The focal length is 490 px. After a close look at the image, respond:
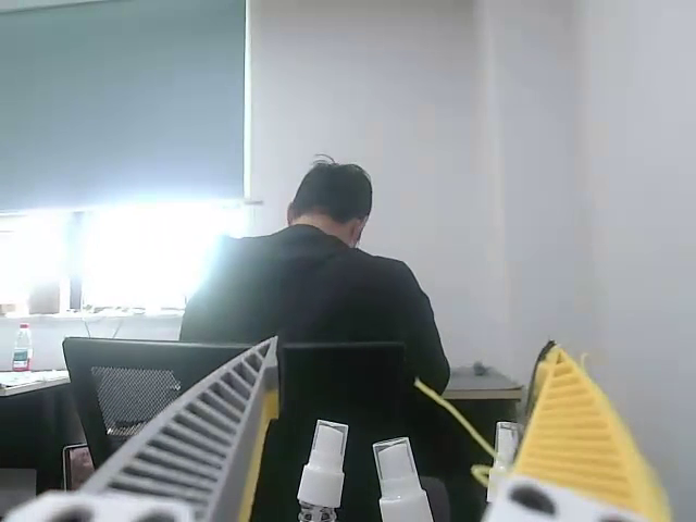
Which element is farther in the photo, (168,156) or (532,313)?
(168,156)

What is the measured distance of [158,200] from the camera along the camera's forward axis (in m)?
2.454

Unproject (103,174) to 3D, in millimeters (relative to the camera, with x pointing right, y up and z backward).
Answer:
(-1179, 408, -2535)

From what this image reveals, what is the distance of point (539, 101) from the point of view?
1831 millimetres

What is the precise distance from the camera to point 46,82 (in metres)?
2.685

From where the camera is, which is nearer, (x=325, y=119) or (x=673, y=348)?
(x=673, y=348)

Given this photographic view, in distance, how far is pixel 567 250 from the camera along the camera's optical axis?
165.2cm

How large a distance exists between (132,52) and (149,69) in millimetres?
143

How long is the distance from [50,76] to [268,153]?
1442 millimetres

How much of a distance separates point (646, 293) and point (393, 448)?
132.0 centimetres

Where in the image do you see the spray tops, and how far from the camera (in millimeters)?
(324, 450), 275 millimeters

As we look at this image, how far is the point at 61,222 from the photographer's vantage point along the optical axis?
2525 mm

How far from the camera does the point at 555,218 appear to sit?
1.695 meters

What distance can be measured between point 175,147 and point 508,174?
161.2 cm

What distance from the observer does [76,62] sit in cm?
266.5

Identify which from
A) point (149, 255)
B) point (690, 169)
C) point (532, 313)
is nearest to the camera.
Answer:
point (690, 169)

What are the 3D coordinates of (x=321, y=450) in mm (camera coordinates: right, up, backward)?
(-8, -109, -275)

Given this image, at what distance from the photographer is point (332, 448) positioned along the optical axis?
27.5 cm
